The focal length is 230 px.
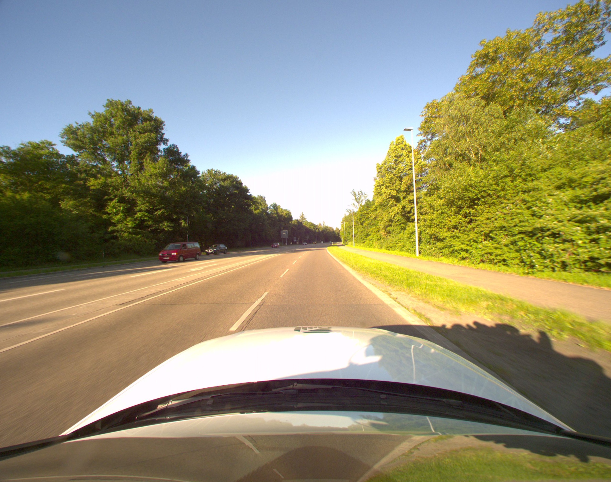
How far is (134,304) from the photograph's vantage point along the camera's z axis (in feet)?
19.0

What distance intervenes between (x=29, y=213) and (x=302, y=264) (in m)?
25.0

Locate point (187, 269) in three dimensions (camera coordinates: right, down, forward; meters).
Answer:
(-7.42, 1.80, 13.93)

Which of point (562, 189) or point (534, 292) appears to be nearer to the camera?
point (534, 292)

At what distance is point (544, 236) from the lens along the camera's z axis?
8374mm

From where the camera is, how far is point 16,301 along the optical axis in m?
6.45

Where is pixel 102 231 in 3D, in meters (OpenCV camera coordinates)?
(-24.25, -0.91, 26.77)

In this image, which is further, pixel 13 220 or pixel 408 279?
pixel 13 220

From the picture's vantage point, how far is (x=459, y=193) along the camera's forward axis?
491 inches

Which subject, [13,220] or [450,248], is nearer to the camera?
[450,248]

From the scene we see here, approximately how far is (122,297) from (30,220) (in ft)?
72.3

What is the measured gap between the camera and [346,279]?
9.12 meters

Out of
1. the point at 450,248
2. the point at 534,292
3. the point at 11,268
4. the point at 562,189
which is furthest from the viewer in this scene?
the point at 11,268

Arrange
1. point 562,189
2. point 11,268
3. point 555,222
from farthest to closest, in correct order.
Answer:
point 11,268 → point 562,189 → point 555,222

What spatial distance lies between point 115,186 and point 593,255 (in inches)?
1707

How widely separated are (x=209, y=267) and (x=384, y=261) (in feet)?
40.8

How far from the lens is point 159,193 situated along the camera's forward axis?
31.8m

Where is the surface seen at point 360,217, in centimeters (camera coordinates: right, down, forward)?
(1220, -518, 5502)

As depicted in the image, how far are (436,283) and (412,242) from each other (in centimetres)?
1456

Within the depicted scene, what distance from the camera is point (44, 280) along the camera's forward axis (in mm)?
11610

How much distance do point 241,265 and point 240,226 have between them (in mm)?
34841

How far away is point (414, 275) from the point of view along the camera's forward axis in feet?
31.1

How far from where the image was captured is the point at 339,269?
12340mm
